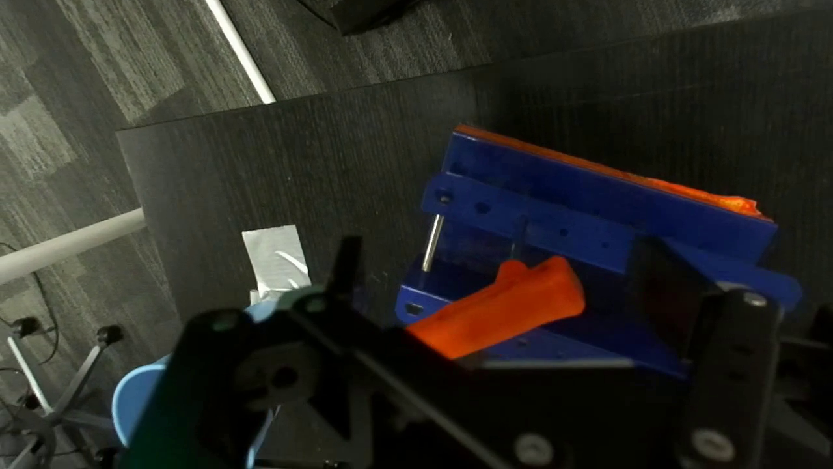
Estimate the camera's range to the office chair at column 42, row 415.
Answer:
approximately 1863 millimetres
